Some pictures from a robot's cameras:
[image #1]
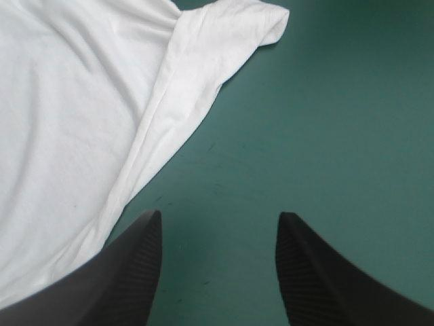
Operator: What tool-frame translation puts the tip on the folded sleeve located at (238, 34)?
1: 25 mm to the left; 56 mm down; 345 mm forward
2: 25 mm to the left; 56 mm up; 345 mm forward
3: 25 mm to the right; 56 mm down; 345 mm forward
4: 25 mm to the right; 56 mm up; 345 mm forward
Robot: 4
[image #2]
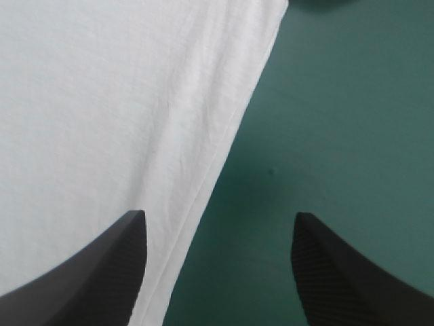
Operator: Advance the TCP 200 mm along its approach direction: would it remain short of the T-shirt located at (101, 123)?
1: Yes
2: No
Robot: 2
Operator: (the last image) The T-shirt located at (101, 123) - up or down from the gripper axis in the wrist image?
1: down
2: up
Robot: 2
